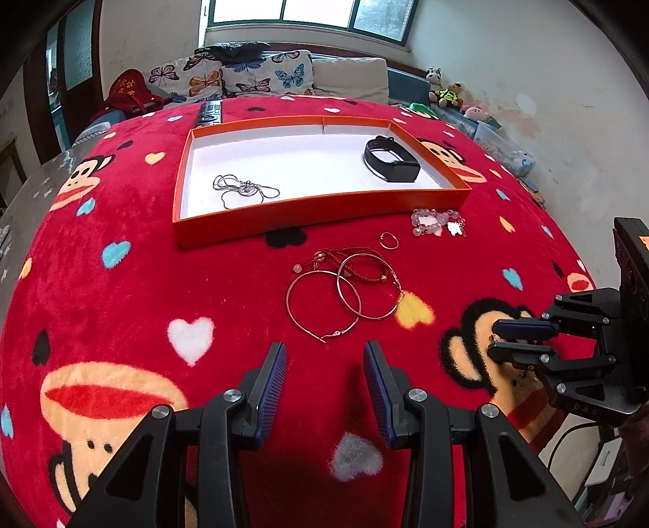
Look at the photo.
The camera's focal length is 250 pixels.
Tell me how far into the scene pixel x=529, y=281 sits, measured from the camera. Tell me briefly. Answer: Pixel x=529, y=281 is at a depth of 8.5 in.
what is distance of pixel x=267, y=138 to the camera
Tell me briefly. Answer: The depth of pixel x=267, y=138 is 11.3 in.
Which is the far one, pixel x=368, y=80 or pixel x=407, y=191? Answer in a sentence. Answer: In terms of distance to the camera, between pixel x=368, y=80 and pixel x=407, y=191 the larger belongs to pixel x=368, y=80.
